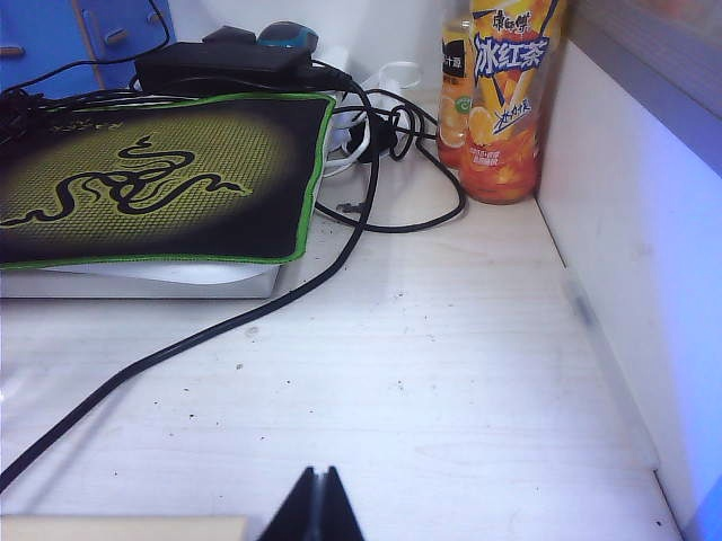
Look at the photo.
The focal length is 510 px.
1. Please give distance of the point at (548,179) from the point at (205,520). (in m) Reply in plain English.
About 0.339 m apart.
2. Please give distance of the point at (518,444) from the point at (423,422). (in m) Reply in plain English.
About 0.047 m apart.
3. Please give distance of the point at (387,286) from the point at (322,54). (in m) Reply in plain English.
About 0.387 m apart.
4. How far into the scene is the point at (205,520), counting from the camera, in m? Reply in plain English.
0.223 m, roughly.
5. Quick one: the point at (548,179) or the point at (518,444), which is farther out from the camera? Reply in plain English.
The point at (548,179), by depth.
